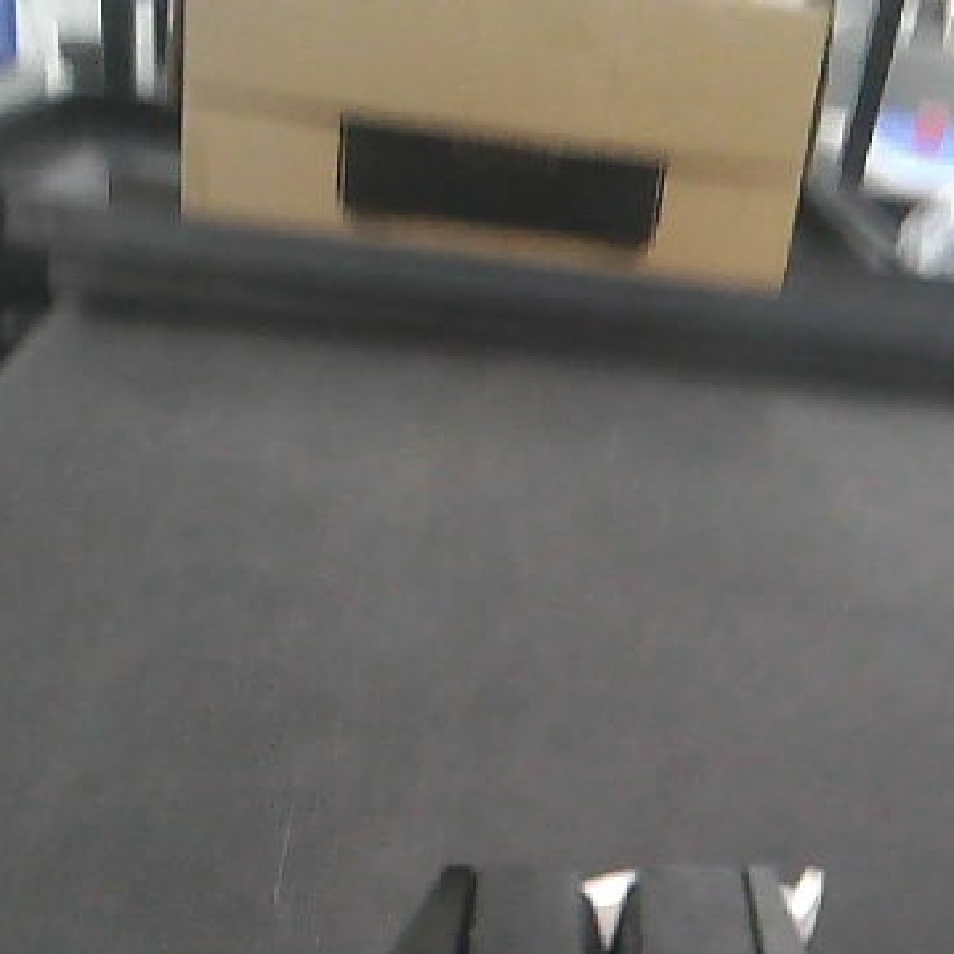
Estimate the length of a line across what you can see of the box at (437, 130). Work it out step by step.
Real span ≈ 45.8 cm
Endpoints: (183, 120), (810, 146)
Span in pixels = sqrt((810 - 183)^2 + (146 - 120)^2) = 628 px
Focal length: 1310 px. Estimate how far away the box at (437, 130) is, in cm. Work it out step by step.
Distance = focal length * real span / span in pixels = 1310 * 45.8 / 628 = 95.5 cm
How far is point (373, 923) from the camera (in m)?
0.470
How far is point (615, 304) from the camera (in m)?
1.001
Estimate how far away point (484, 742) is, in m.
0.575
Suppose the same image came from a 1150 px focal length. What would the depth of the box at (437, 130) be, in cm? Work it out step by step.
Distance = focal length * real span / span in pixels = 1150 * 45.8 / 628 = 83.9 cm
